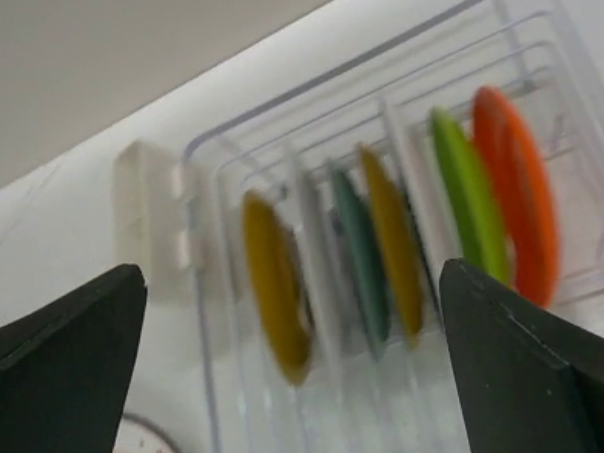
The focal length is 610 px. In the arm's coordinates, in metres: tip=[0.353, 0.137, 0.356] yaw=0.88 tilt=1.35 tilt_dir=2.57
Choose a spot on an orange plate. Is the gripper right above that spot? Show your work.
Orange plate: pixel (503, 136)
Where the gripper would land: (550, 407)
Gap right in the image ~ 0.020 m, after correcting for the viewing angle (in raw pixels, the point is left of the landing spot)
Gap up in the image ~ 0.142 m
Image right, in the arm's axes = (cos(yaw), sin(yaw)) = (cos(0.88), sin(0.88)) = (0.637, 0.771)
Image up, in the arm's axes = (-sin(yaw), cos(yaw)) = (-0.771, 0.637)
Move = gap right * image right + gap up * image up = 0.020 * (0.637, 0.771) + 0.142 * (-0.771, 0.637) = (-0.097, 0.106) m
New position = tip + move = (0.353, 0.137) + (-0.097, 0.106) = (0.256, 0.243) m
Length of the move = sqrt((-0.097)**2 + 0.106**2) = 0.144 m
Lined up (within 0.02 m)? 0.144 >= 0.02, so no
